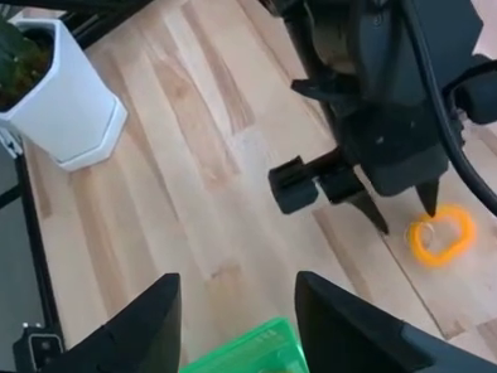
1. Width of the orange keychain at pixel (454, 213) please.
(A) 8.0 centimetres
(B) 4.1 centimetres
(B)
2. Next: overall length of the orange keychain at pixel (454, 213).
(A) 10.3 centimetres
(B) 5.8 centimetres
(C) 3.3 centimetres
(B)
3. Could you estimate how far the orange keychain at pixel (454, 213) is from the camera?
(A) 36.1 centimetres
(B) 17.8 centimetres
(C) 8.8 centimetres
(A)
